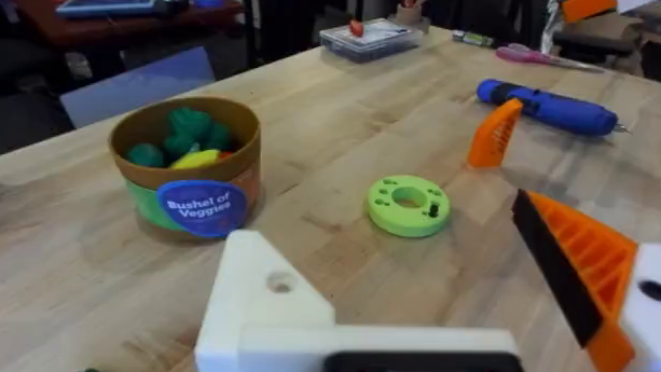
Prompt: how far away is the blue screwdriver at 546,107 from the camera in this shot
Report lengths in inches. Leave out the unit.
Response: 23.5

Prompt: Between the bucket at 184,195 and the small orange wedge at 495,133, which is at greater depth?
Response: small orange wedge

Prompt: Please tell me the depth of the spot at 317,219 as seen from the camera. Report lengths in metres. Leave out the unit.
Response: 0.421

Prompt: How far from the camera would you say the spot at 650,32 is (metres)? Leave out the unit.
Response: 1.646

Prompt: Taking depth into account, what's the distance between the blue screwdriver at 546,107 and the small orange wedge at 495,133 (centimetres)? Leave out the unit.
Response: 17.7

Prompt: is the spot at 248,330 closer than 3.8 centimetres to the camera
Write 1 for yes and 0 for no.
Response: 0

